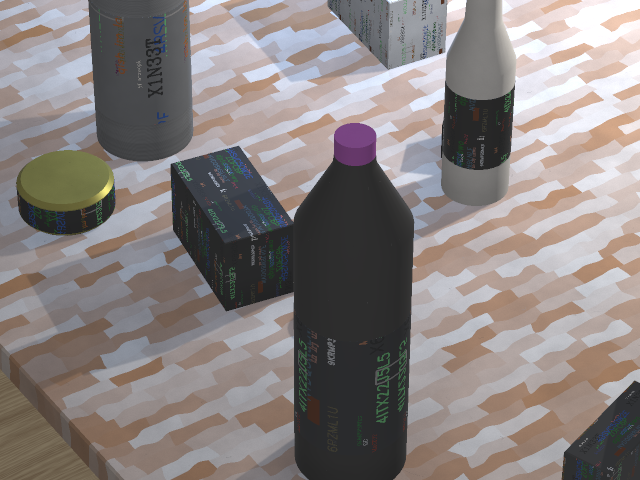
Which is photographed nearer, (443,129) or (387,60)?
(443,129)

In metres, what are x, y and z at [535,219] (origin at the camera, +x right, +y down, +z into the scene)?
(0.188, -0.018, 2.253)

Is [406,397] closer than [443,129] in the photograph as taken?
Yes

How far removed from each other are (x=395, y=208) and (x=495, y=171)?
410mm

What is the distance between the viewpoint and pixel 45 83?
7.906 feet

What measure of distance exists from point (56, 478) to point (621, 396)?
159.4 cm

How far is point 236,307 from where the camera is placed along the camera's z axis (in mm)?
2157

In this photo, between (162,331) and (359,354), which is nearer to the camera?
(359,354)

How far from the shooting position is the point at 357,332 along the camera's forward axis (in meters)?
1.886

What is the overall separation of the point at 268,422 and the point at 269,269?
0.155m

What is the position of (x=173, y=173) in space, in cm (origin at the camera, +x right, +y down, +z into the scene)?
(-12.5, -5.7, 219.2)

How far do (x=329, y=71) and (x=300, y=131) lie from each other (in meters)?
0.099

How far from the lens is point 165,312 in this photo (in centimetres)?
215.4

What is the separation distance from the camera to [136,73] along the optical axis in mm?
2256

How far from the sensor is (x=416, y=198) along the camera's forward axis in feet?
7.467

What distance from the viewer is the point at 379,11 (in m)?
2.405

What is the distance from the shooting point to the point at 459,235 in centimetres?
223.6
